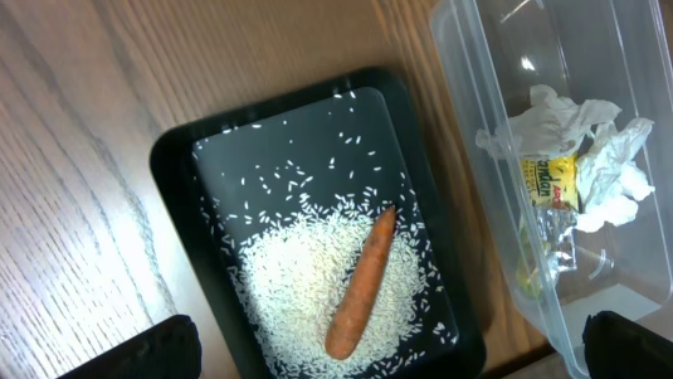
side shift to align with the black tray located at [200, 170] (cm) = left 14.6
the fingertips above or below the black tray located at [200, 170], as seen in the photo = below
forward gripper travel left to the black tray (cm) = 22.1
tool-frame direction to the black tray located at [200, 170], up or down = down
